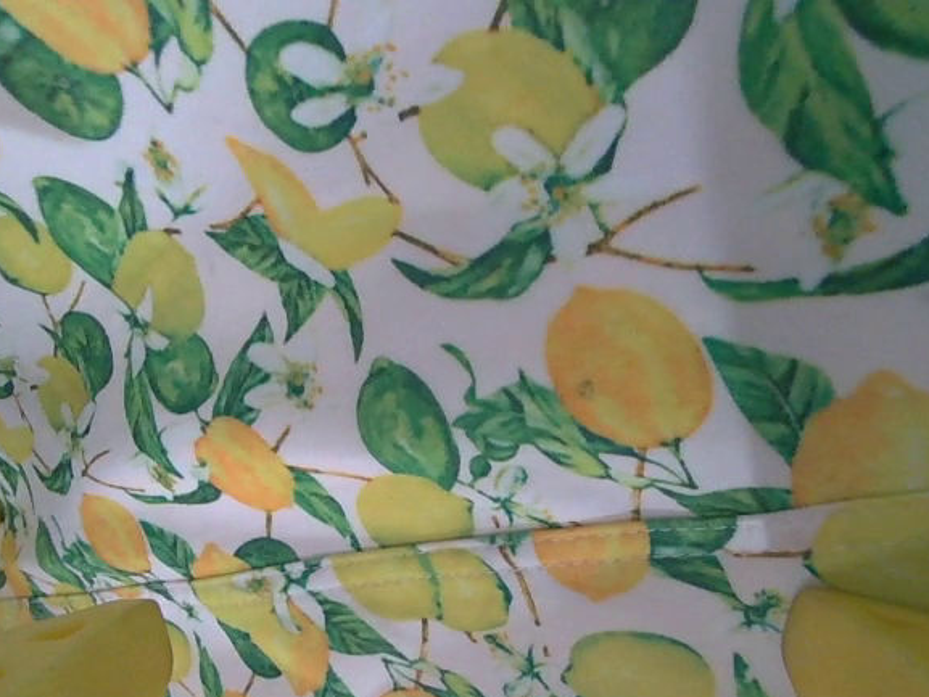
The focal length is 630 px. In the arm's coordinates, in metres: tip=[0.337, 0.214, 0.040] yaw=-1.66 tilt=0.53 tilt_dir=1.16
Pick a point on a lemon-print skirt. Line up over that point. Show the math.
Lemon-print skirt: pixel (467, 353)
Going straight down, the gripper lands at: (530, 564)
Gap right in the image ~ -0.009 m
Gap up in the image ~ 0.037 m
Image right, in the arm's axes = (cos(yaw), sin(yaw)) = (cos(-1.66), sin(-1.66)) = (-0.089, -0.996)
Image up, in the arm's axes = (-sin(yaw), cos(yaw)) = (0.996, -0.089)
Move = gap right * image right + gap up * image up = -0.009 * (-0.089, -0.996) + 0.037 * (0.996, -0.089) = (0.038, 0.006) m
Goal = tip + move = (0.337, 0.214) + (0.038, 0.006) = (0.375, 0.220) m
Distance to move = sqrt(0.038**2 + 0.006**2) = 0.038 m
Lined up already (within 0.02 m)? 0.038 >= 0.02, so no
